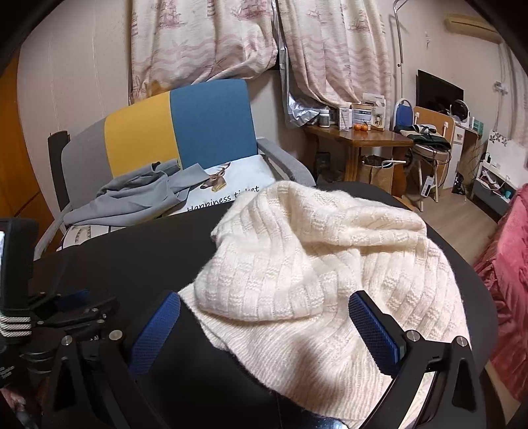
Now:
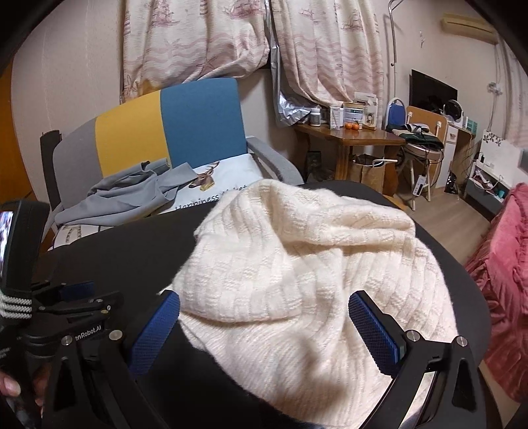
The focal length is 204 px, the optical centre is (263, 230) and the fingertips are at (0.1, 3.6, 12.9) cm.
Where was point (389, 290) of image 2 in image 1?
[405, 288]
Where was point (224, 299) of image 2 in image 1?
[248, 299]
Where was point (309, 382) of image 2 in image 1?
[331, 377]
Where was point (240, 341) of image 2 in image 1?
[264, 340]
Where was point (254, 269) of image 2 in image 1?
[276, 269]
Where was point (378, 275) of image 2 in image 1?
[394, 274]
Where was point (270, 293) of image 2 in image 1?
[294, 292]
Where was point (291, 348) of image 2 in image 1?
[314, 345]
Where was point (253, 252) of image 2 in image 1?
[274, 252]
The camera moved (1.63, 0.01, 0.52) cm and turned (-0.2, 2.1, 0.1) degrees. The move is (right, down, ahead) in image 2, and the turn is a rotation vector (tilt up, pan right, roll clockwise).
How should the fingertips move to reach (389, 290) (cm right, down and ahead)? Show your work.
Same point in image 1: (405, 288)
Lens distortion: too large to triangulate
Estimated depth ~ 17.2 cm
Right of the camera ~ 12.8 cm
Down from the camera ~ 6.1 cm
From the fingertips = (right, down, depth) - fingertips = (12.8, 6.1, 17.2) - (0.1, 3.6, 12.9) = (12.7, 2.5, 4.3) cm
Between the fingers? no
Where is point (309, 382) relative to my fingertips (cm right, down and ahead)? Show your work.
Same point in image 1: (331, 377)
Lens distortion: too large to triangulate
Estimated depth ~ 13.3 cm
Right of the camera ~ 3.8 cm
Down from the camera ~ 12.7 cm
From the fingertips = (right, down, depth) - fingertips = (3.8, 12.7, 13.3) - (0.1, 3.6, 12.9) = (3.7, 9.1, 0.4) cm
Between the fingers? no
